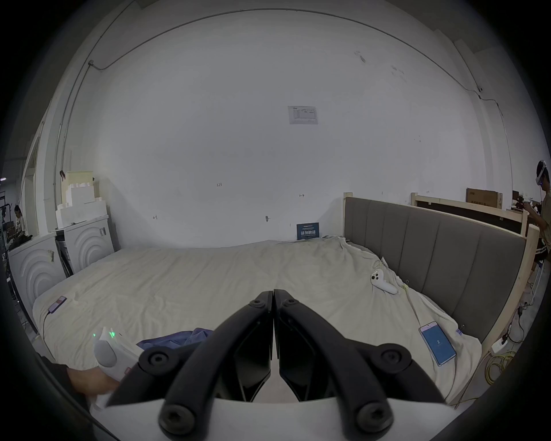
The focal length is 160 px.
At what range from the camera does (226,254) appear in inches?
40.08

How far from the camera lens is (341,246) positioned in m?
0.935

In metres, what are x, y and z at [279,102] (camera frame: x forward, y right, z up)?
(1.056, 0.026, 0.927)

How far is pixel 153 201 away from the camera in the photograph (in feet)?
3.751

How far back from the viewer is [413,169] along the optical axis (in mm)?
1203

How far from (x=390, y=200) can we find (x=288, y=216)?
3.159 ft

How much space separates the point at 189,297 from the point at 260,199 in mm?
830

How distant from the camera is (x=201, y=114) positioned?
1.033 m

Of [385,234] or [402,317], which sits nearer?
[402,317]

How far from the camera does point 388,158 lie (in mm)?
1177

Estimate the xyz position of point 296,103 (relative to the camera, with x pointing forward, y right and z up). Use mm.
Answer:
(1066, 162, 922)

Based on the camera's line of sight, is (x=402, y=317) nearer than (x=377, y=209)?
Yes

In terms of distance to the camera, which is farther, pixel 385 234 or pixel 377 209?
pixel 377 209

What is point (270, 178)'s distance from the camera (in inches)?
46.28

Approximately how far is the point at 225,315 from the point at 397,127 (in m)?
1.919

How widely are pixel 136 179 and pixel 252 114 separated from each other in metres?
1.170

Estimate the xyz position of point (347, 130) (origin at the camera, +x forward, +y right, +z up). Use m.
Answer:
(1.125, 0.591, 0.746)

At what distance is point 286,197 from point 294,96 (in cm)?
83.5

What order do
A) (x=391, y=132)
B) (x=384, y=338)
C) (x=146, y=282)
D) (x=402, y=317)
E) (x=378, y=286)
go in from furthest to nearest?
(x=391, y=132) → (x=146, y=282) → (x=378, y=286) → (x=402, y=317) → (x=384, y=338)

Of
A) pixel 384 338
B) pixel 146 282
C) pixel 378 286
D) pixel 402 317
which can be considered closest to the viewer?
pixel 384 338

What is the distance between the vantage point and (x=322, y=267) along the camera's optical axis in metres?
0.743

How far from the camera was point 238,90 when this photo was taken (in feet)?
3.318

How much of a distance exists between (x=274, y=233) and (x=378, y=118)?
1.402 m
